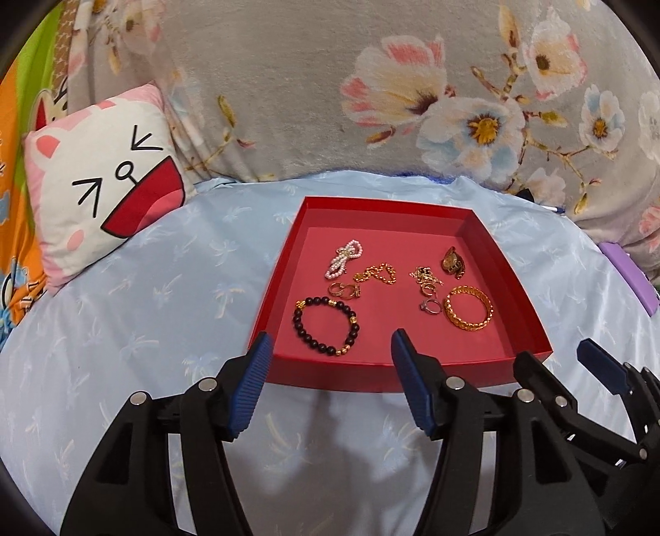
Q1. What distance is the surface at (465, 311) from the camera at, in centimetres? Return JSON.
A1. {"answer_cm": 24.0}

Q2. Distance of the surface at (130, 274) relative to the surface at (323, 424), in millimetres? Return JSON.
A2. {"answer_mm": 324}

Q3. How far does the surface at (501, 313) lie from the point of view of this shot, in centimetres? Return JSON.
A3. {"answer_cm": 22.7}

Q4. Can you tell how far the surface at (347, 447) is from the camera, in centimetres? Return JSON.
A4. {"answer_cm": 14.5}

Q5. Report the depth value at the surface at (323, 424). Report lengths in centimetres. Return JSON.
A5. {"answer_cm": 16.0}

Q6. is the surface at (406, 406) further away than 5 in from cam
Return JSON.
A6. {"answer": true}

